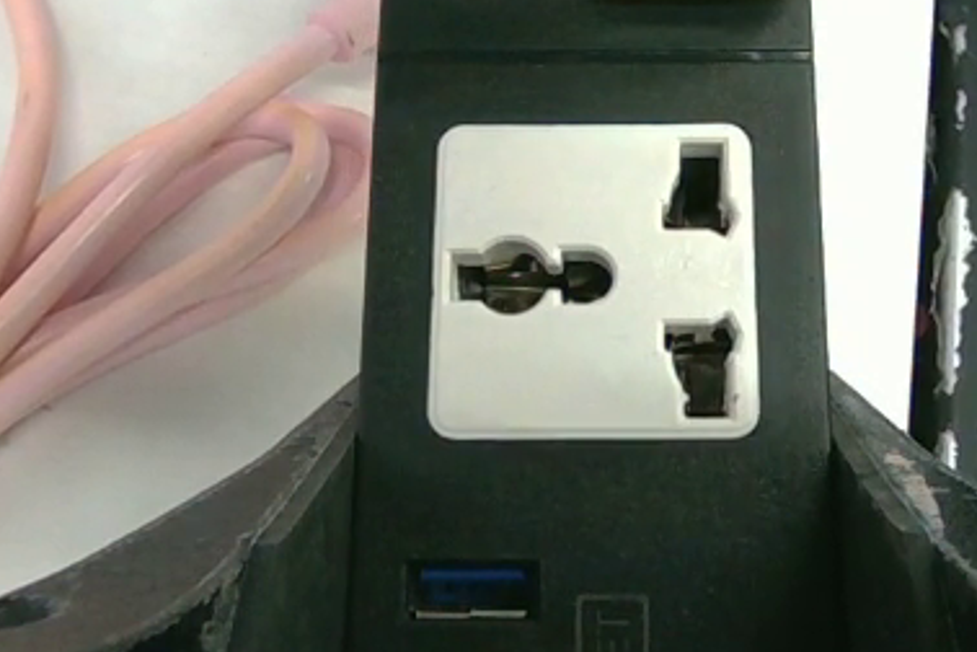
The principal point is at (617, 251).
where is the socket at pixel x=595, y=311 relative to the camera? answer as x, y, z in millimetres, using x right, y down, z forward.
-2, 6, 116
